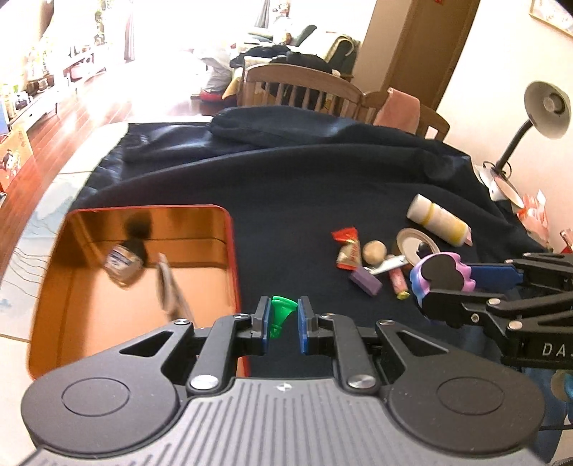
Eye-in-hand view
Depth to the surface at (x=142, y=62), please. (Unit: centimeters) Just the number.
309.2
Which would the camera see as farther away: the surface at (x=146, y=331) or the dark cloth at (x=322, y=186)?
dark cloth at (x=322, y=186)
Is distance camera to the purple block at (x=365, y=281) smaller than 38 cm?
Yes
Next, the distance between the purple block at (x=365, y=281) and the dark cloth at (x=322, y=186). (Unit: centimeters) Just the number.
16.8
